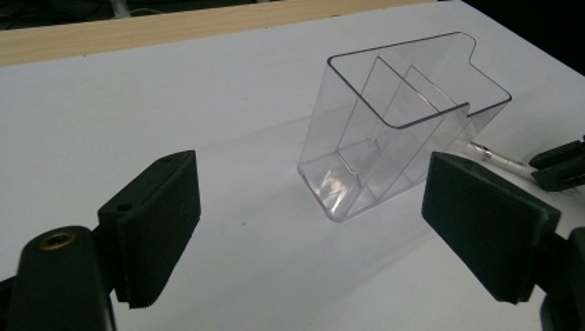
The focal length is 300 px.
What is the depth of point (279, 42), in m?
0.36
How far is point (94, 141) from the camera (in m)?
0.23
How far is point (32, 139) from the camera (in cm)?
22.6
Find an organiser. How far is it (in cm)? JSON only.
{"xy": [407, 99], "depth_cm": 19.3}
